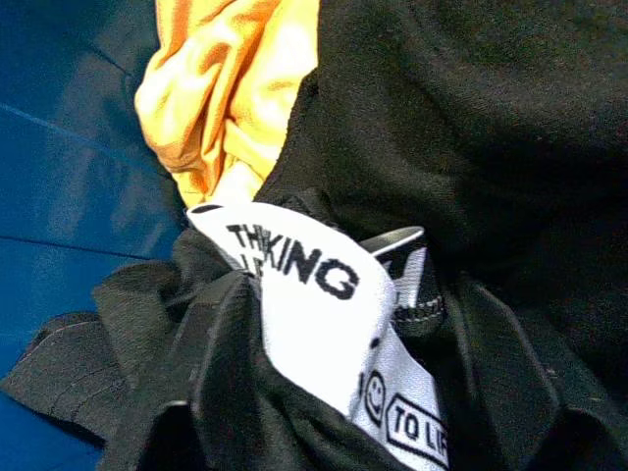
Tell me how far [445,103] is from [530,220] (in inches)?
1.29

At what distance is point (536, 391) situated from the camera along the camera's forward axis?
0.227ft

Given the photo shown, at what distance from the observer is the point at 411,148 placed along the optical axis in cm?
8.9

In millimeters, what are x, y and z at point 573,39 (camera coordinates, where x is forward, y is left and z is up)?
(65, -42, 31)

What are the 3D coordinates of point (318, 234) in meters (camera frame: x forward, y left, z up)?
(0.081, 0.000, -0.001)

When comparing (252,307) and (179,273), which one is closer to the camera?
(252,307)

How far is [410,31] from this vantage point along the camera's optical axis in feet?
0.261

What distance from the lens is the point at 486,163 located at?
7.7cm

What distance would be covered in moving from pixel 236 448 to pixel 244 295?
0.099 feet

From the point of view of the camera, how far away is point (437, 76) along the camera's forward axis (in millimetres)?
76

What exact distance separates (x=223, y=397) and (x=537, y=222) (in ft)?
0.244

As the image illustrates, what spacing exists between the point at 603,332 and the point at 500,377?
0.033 m

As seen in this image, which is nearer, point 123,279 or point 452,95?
point 452,95

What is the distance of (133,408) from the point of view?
6.5 centimetres

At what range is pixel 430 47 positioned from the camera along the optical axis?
77 mm

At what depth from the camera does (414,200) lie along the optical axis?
9.1 centimetres

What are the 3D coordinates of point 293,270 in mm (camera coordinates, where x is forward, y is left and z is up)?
(84, 5, -9)

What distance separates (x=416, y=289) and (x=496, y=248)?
22 mm

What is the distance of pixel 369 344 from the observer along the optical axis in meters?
0.080

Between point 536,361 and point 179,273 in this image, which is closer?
point 536,361
